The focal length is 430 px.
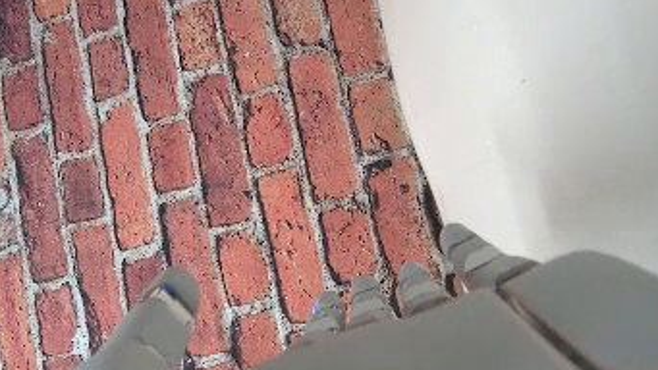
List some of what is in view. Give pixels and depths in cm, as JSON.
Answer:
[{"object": "foam", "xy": [657, 54], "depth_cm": 14.3}]

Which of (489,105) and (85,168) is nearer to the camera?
(489,105)

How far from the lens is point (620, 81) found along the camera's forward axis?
160 mm

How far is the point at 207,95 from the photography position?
22.77 inches

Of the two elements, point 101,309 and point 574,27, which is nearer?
point 574,27

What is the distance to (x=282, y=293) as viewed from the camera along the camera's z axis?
0.532 m

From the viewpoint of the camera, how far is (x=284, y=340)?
52.5cm

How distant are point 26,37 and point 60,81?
8.9 cm

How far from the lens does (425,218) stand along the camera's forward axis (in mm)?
537

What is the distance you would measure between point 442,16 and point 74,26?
1.799 feet

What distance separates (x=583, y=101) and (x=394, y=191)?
1.199 feet

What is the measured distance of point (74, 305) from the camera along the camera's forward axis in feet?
1.810

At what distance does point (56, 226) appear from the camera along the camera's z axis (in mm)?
570

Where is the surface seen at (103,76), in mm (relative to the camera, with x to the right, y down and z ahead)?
(-320, -140, 595)

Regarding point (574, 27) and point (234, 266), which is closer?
point (574, 27)

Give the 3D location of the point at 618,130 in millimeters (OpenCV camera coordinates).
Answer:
(104, -17, 166)

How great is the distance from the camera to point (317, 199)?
549 mm

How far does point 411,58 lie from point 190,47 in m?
0.334
